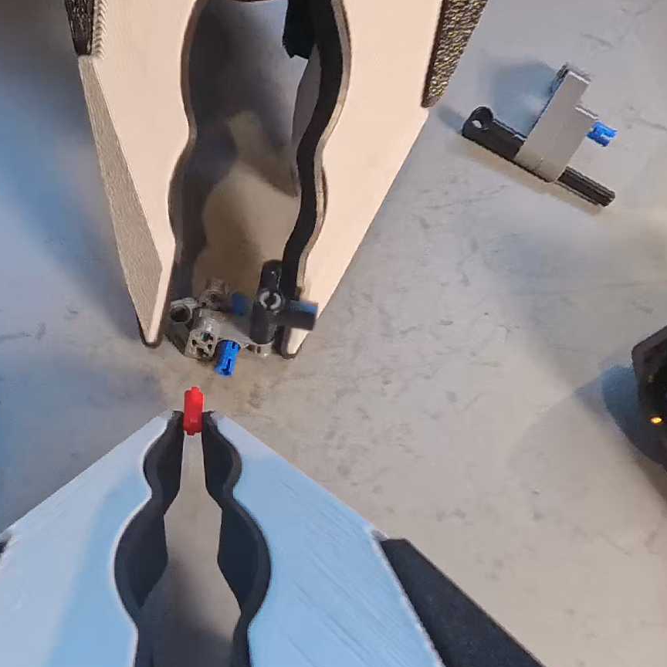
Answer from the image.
Which is closer: the black axle at (591, 188), the point at (642, 422)? -> The point at (642, 422).
Looking at this photo, is the point at (657, 431) farther from the camera than the point at (511, 239)? -> No.
quick check: the point at (542, 232) or the point at (604, 453) closer to cam? -> The point at (604, 453).
Say whether the point at (121, 544) sits closer to the lens than the point at (85, 659) does. -> No.
Not the pixel distance, the real one: how far is the black axle at (591, 188) from the point at (657, 431) (inches)? -> Approx. 3.6 in.
how far is the point at (542, 232) from the point at (121, 544) in real life
(in inches) -> Approx. 7.4 in.
